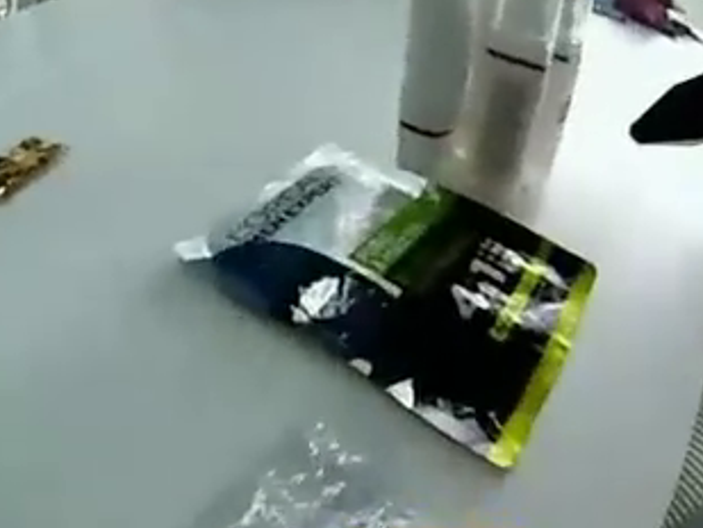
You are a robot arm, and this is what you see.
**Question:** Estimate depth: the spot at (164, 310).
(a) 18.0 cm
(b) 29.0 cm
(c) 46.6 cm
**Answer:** (a)

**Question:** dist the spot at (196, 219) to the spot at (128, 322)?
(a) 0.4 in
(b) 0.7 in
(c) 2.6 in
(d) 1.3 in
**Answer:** (c)

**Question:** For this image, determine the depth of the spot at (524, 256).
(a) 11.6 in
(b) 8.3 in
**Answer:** (b)

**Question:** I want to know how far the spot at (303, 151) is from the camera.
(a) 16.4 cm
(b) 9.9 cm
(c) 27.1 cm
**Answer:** (c)

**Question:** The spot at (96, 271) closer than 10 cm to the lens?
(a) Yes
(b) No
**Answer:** (b)

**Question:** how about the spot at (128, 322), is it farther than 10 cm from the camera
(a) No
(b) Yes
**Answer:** (b)

